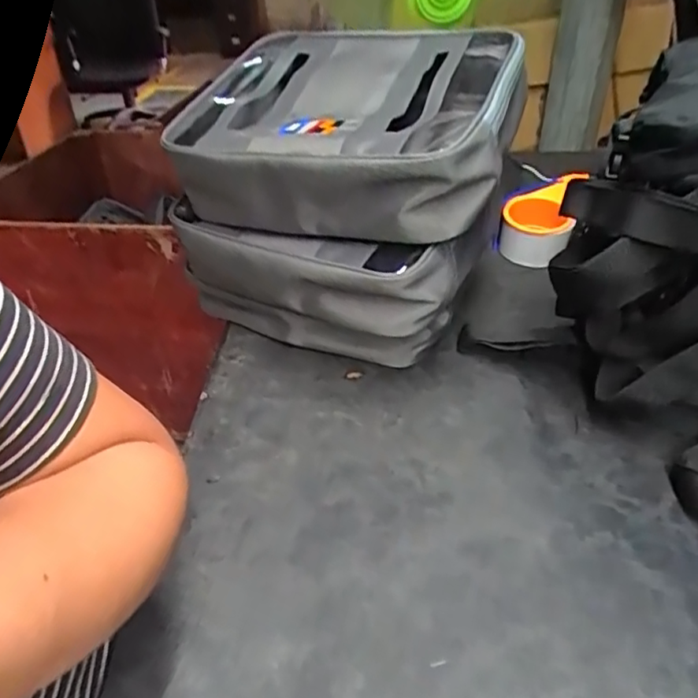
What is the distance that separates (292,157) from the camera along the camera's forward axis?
433 mm

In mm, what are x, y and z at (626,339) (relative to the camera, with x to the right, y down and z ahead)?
(213, -8, 443)

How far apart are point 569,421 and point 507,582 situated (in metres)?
0.167

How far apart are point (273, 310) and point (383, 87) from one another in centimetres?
22.2

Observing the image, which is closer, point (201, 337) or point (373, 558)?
point (373, 558)

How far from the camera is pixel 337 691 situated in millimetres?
325

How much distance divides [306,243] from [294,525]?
8.82 inches

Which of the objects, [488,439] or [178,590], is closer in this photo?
[178,590]

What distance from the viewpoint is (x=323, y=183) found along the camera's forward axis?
42.8cm

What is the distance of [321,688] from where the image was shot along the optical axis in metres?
0.326

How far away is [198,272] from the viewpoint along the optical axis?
0.566 metres

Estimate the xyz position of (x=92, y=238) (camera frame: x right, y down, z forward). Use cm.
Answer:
(-52.3, -22.6, 117.8)

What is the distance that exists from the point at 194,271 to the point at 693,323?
43.3 centimetres

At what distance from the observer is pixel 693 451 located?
446 millimetres

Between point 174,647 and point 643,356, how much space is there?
392 millimetres

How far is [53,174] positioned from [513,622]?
190.3 cm

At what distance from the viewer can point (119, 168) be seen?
1.725 metres

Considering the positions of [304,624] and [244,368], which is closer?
[304,624]

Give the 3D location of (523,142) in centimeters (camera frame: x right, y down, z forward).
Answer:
(41.5, -49.0, 137.3)

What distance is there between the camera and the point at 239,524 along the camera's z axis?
412 mm

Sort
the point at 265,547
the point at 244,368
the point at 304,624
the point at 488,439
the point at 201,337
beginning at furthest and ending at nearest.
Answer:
the point at 201,337
the point at 244,368
the point at 488,439
the point at 265,547
the point at 304,624

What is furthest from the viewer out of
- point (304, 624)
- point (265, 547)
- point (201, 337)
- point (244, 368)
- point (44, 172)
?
point (44, 172)

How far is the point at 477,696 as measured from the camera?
1.054 ft
